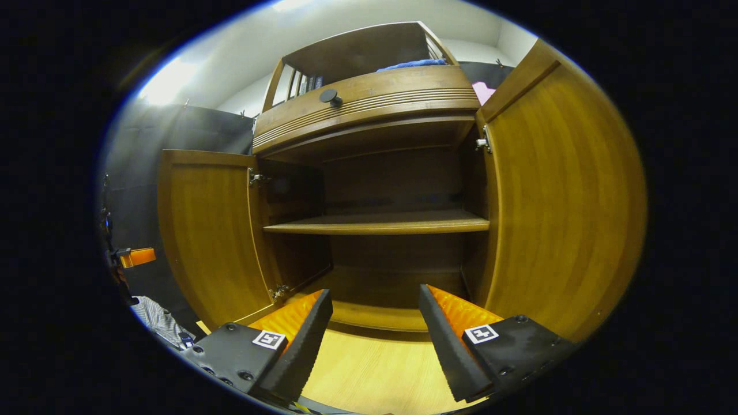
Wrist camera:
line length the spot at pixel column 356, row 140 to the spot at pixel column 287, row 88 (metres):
0.483
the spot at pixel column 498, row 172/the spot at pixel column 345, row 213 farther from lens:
spot at pixel column 345, row 213
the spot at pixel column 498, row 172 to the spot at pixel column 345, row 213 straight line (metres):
0.626
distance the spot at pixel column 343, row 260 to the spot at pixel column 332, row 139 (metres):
0.605
